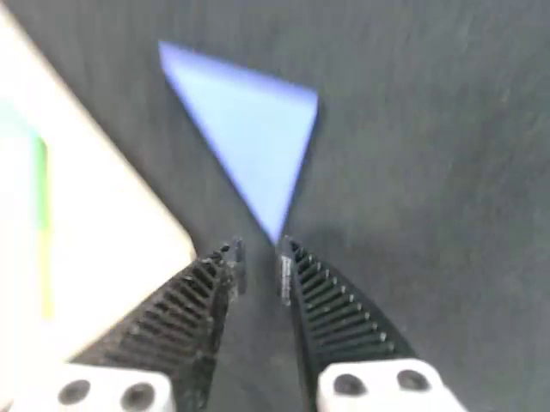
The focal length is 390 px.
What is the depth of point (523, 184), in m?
0.161
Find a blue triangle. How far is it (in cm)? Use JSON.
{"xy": [254, 118], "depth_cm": 13.5}
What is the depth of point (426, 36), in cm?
13.4
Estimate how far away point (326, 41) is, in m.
0.130
